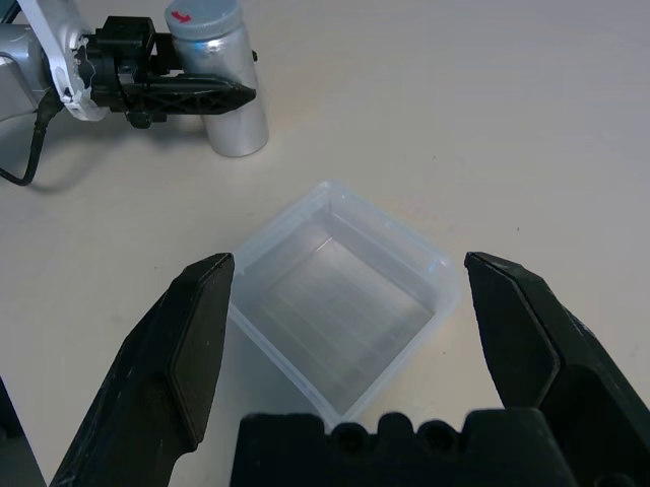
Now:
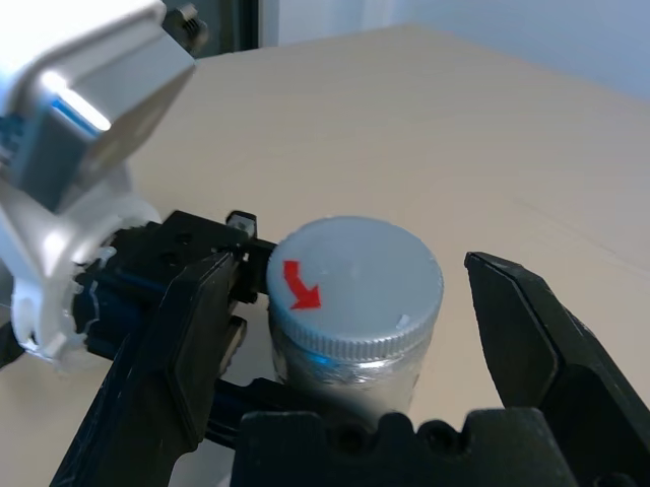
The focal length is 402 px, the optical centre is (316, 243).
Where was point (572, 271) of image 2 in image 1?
[618, 80]
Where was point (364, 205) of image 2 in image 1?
[391, 51]
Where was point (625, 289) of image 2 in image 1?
out of view
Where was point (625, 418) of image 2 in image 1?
on the gripper
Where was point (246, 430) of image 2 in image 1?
on the gripper
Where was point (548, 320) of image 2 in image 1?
on the gripper
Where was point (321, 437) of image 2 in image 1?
on the gripper
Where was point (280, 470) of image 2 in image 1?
on the gripper
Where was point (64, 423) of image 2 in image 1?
[141, 237]
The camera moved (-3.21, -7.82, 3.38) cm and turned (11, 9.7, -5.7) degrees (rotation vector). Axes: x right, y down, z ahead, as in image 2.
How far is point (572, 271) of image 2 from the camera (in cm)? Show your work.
Same point in image 1: (618, 80)
Lens distortion: too large to triangulate
Depth ≈ 39.5 cm
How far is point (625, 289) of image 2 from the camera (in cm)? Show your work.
Same point in image 1: out of view, so can't triangulate
Depth ≈ 38.0 cm
